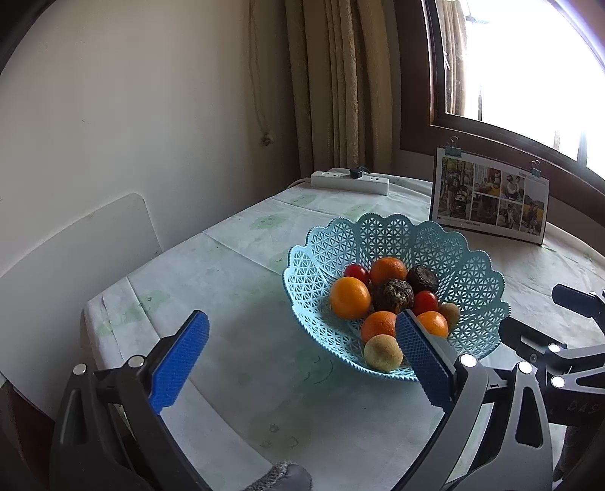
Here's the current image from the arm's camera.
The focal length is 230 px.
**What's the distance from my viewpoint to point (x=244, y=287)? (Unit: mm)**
263

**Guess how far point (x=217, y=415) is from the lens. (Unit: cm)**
13.5

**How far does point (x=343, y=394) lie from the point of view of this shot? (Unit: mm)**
151

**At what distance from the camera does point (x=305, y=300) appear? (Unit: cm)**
20.0

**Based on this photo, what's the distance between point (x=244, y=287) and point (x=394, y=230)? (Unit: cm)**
19.7

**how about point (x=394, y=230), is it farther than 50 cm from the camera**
No.

